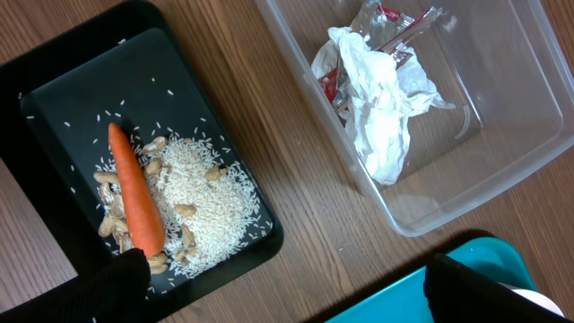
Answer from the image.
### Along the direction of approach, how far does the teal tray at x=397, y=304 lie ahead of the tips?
15.5 centimetres

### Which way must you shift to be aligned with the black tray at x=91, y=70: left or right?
left

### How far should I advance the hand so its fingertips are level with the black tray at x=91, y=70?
23.2 centimetres

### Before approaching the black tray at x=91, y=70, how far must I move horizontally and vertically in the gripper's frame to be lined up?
19.8 centimetres to the left, then 2.7 centimetres up

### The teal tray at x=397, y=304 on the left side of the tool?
no

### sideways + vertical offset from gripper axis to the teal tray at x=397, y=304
12.7 centimetres to the right, then 21.9 centimetres down

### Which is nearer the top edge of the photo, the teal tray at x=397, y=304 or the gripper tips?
the gripper tips

